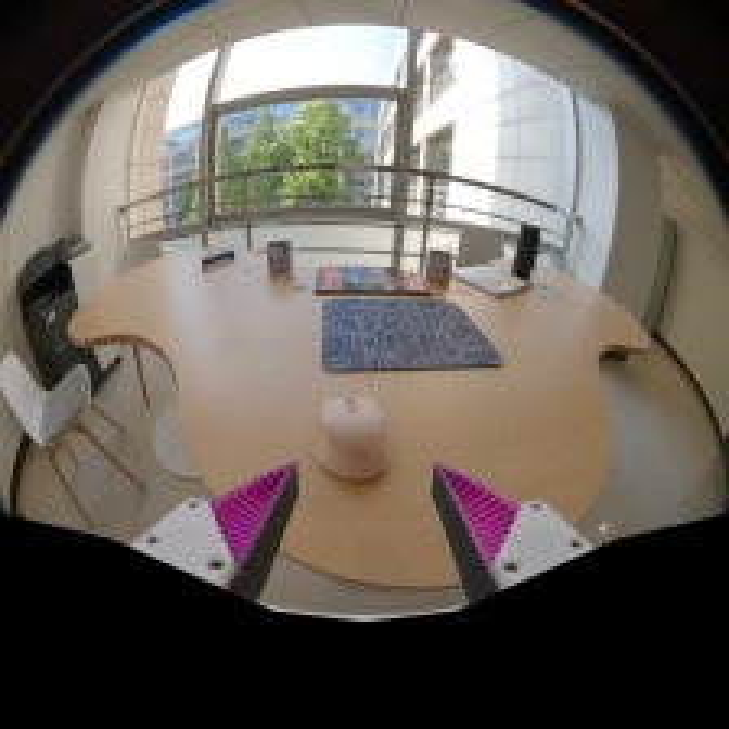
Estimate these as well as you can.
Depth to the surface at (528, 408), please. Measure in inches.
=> About 14.1 in
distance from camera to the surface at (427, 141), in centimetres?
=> About 168.6 cm
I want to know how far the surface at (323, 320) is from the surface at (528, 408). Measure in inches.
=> About 15.0 in
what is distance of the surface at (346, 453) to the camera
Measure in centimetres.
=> About 26.2 cm
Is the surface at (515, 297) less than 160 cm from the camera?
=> Yes
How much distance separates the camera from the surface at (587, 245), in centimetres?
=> About 166.0 cm
